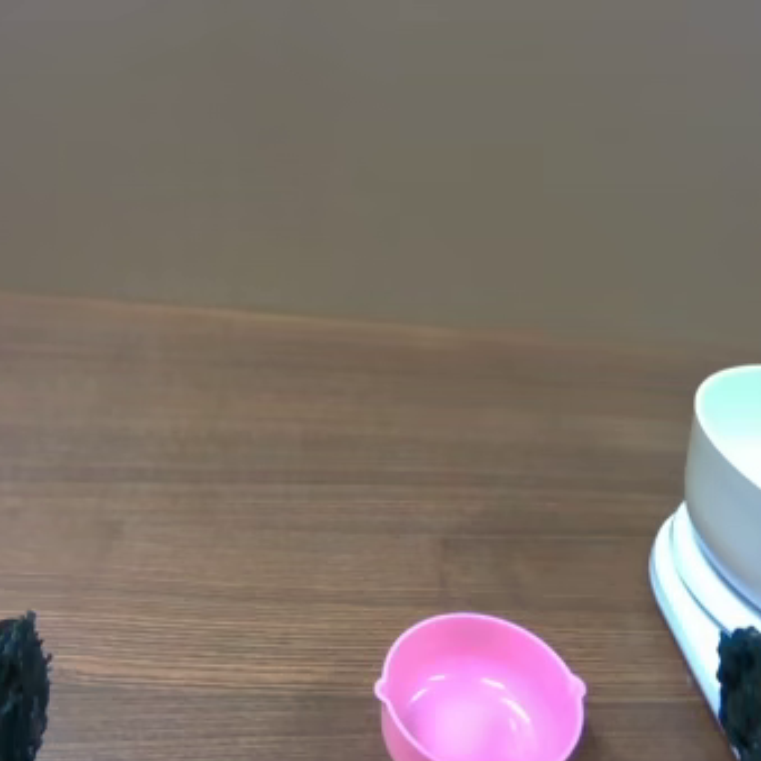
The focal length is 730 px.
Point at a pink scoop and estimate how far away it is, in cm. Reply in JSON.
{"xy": [477, 688], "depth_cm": 29.4}
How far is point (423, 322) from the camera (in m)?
0.63
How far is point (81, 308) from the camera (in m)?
0.56
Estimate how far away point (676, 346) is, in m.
0.66
